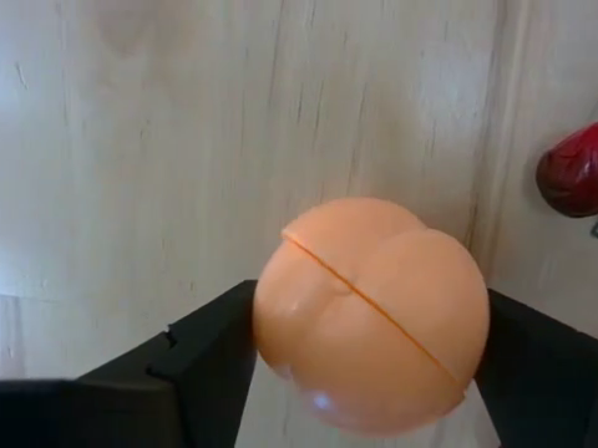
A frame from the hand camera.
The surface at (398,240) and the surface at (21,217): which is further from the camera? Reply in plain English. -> The surface at (21,217) lies farther out.
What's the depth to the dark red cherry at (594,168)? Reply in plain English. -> The camera is 8.9 cm from the dark red cherry at (594,168).
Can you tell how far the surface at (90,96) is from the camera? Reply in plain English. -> I'd estimate 12.1 cm.
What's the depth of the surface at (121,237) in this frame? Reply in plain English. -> Maybe 12.8 cm.
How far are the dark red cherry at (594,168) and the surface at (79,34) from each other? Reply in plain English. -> It comes to 14.0 cm.
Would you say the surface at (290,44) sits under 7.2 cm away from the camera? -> no
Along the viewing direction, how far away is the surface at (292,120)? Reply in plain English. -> I'd say 11.3 cm.
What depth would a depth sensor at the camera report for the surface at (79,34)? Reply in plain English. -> It's about 11.8 cm away.
